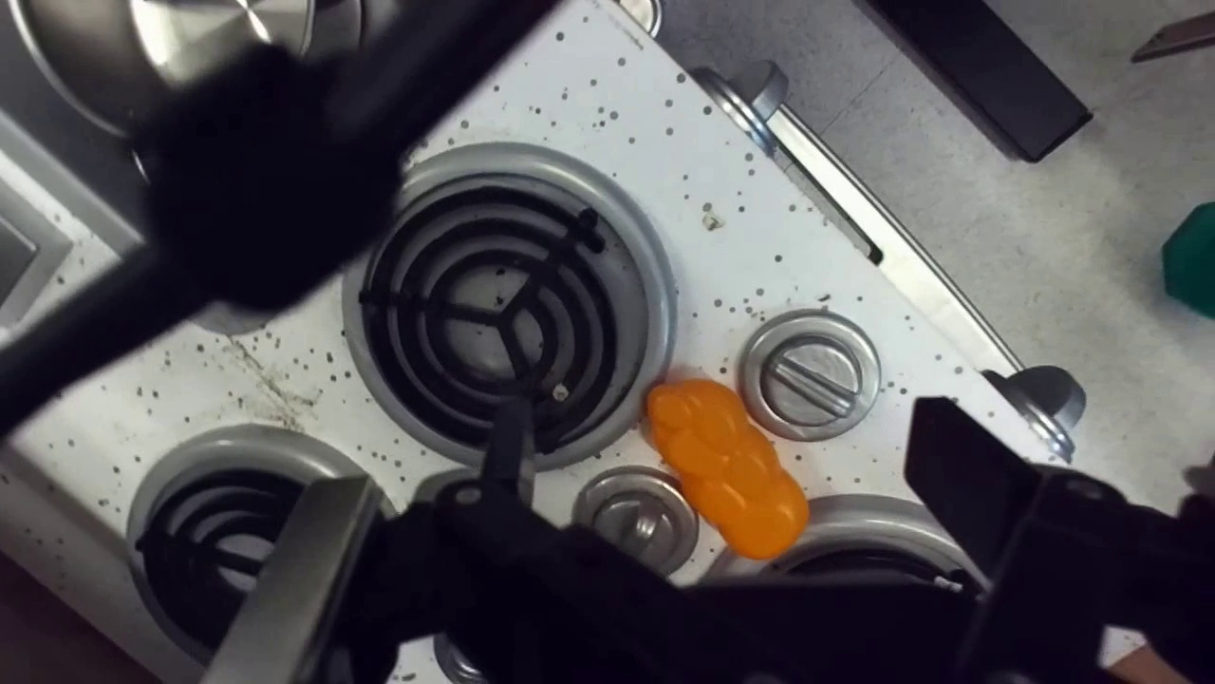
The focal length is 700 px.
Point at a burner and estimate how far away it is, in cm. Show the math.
Position in the image: (508, 297)
Opposite edges: (431, 446), (597, 174)
Apparent span = √((597 − 431)² + (446 − 174)²) = 319 px
Real span ≈ 13.4 cm
Distance from the camera = focal length × real span ÷ apparent span = 700 × 13.4 ÷ 319 = 29.4 cm
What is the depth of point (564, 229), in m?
0.267
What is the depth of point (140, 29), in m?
0.280
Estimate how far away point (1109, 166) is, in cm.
79.9
